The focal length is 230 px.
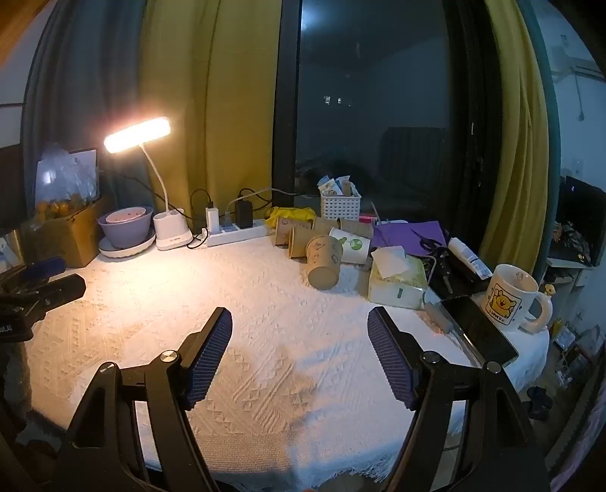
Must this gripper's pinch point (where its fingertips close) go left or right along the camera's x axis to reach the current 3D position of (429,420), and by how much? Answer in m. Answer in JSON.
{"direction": "right", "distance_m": 0.034}

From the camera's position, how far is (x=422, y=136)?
86.7 cm

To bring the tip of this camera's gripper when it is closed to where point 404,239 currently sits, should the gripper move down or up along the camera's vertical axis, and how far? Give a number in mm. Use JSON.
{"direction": "up", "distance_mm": 57}

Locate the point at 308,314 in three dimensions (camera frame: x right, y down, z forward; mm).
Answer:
(13, 106, 356)

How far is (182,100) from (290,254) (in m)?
0.479

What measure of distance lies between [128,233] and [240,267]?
31.9 cm

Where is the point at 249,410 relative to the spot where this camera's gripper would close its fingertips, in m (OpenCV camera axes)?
(-0.054, 0.135, 0.067)

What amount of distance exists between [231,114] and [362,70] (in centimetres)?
52.5

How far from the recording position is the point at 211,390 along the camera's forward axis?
0.695 feet

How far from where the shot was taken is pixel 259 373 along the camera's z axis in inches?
9.66

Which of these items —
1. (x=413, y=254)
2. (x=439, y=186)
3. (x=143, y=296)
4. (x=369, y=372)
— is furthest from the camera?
(x=439, y=186)

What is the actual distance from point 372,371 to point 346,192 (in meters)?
0.484

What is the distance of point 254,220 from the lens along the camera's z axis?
68.1 cm

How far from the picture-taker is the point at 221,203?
0.626m

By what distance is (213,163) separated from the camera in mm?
573

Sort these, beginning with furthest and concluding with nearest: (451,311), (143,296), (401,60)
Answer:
1. (401,60)
2. (143,296)
3. (451,311)

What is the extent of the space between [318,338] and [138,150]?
2.109 ft

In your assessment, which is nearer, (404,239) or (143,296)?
(143,296)

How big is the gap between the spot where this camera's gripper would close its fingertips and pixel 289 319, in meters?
0.226

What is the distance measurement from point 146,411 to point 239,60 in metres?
0.705

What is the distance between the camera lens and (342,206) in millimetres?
612

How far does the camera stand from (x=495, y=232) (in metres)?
0.822

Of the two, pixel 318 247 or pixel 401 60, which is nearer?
pixel 318 247

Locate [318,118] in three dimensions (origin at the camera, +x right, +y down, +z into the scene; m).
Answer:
(0.059, -0.418, 0.673)

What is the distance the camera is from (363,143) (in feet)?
2.527

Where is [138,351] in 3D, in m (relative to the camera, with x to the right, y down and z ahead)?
(-0.220, 0.142, 0.237)
